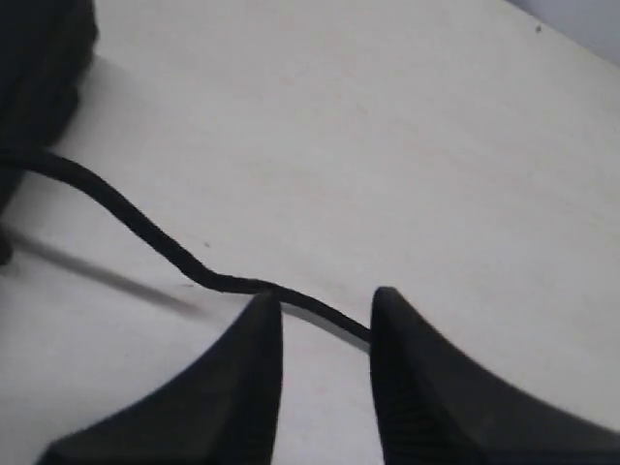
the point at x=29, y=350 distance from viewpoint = 199 millimetres
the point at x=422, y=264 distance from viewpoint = 281 millimetres
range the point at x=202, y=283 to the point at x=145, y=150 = 77 millimetres
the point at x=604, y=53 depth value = 414 millimetres
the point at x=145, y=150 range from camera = 243 millimetres
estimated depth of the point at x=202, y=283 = 216 millimetres
